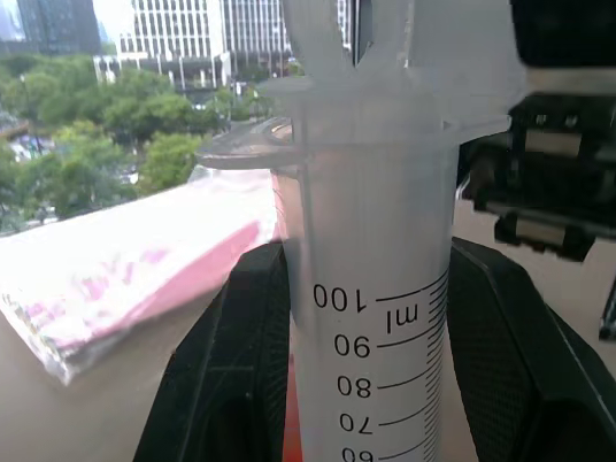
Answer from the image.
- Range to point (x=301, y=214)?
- Roughly 8.6 cm from the viewpoint.
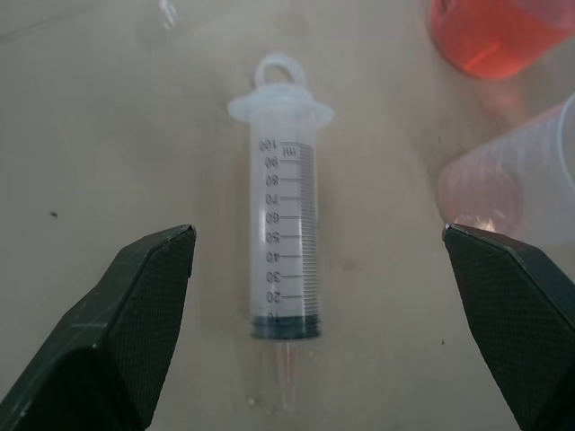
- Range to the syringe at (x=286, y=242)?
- Roughly 17.1 cm from the viewpoint.
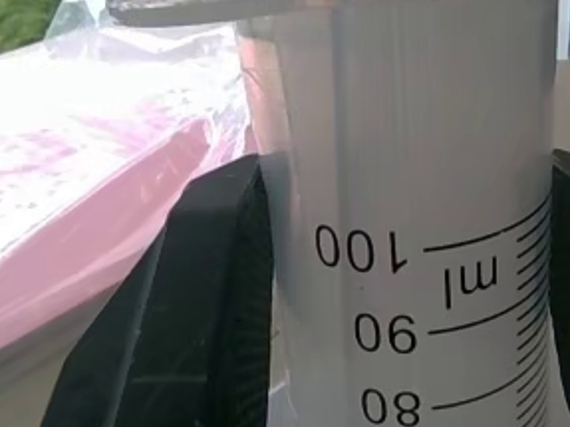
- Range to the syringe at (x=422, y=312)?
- Roughly 8.5 cm from the viewpoint.
